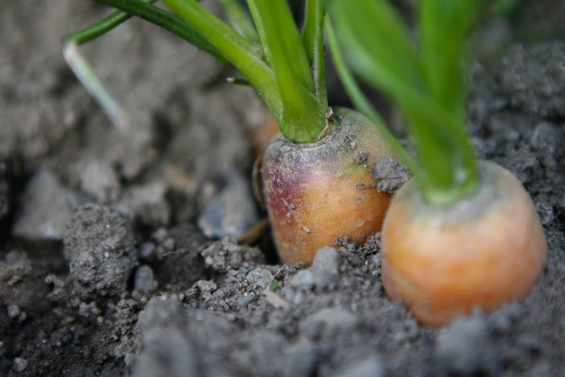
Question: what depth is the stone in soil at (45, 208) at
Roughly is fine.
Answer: Around 11 inches.

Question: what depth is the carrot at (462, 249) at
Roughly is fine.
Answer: Around 8 inches.

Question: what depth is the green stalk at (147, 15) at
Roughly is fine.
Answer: Around 9 inches.

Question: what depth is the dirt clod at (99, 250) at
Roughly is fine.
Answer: Around 10 inches.

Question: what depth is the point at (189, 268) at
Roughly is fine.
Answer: Around 10 inches.

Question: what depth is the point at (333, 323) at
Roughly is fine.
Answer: Around 8 inches.

